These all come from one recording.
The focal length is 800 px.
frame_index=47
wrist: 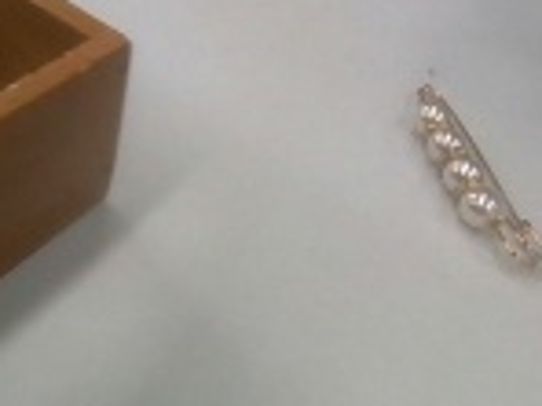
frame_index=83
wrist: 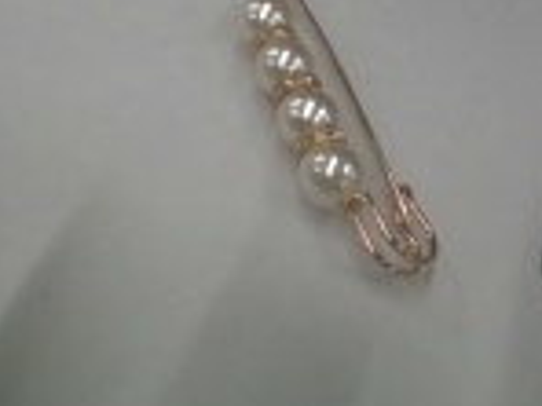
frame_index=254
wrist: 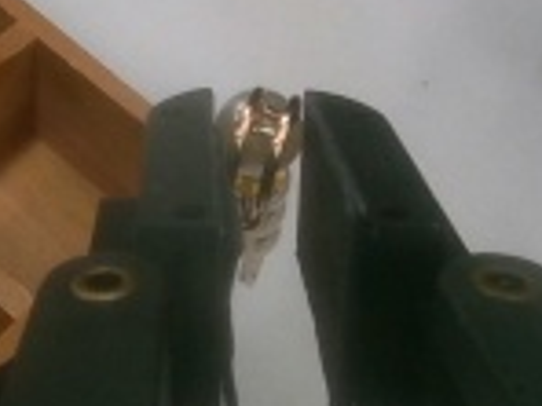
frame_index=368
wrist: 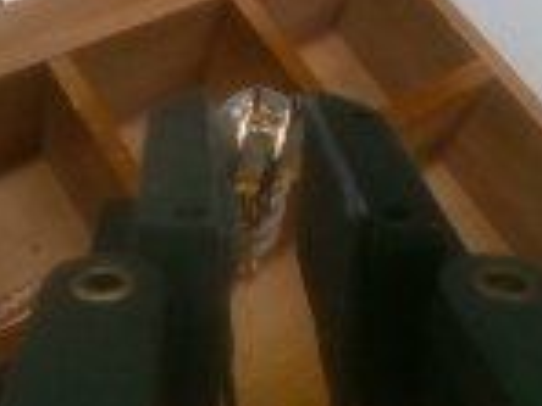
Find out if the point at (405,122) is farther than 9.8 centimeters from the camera Yes.
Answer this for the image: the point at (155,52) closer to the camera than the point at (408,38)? Yes.
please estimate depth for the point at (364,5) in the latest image 29 centimeters.
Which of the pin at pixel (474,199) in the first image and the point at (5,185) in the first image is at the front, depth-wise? The point at (5,185) in the first image.
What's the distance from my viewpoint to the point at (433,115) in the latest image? 25 centimeters.
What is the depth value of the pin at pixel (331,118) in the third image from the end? 15 centimeters.
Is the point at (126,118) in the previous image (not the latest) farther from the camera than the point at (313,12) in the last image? No.
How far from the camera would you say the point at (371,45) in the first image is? 29 centimeters.
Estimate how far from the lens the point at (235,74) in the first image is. 26 centimeters.
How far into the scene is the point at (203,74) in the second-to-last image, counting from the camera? 29 centimeters.
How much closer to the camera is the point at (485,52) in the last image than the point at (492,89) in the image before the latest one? 8 centimeters.
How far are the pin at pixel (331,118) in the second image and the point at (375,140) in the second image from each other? 1 centimeter.
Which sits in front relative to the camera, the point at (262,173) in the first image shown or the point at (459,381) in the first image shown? The point at (459,381) in the first image shown.
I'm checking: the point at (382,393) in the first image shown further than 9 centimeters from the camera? Yes.
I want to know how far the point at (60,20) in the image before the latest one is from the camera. 28 centimeters.
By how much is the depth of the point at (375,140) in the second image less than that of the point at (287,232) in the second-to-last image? 12 centimeters.
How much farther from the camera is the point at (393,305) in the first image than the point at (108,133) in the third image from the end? 6 centimeters.
